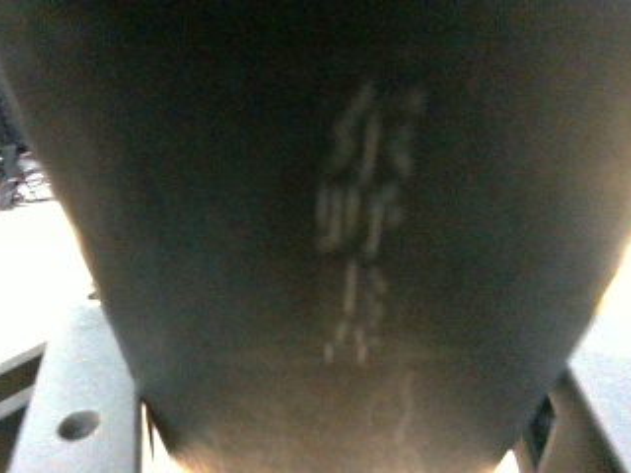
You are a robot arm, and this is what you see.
### Work out how far point (26, 292) is from the camera's viewpoint.
Maybe 24.3 centimeters.

### How far from point (44, 314) is point (4, 174)?
They're about 152.0 centimeters apart.

### Give the depth of point (4, 174) relative to the camera.
Looks like 139.9 centimeters.

### Less than 9.4 centimeters between the lens and point (44, 314)?
No.

### How far is point (28, 274) from me, looking through this camera?
It's roughly 25.6 centimeters from the lens.

### depth from camera for point (34, 237)
That's 28.8 centimeters.

### Estimate the camera's range to point (18, 328).
22.1 centimeters.

